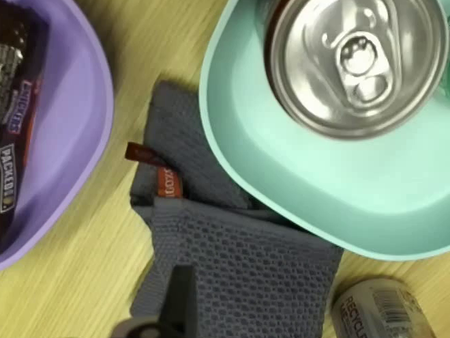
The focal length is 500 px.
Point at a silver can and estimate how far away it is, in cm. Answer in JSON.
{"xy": [354, 39], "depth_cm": 15.1}
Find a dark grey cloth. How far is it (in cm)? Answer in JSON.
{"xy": [266, 265], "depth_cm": 28.3}
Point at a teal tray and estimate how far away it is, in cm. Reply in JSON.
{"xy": [399, 193], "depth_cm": 29.6}
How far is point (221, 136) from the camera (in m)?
0.254
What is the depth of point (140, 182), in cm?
28.6
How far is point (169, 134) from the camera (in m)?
0.265
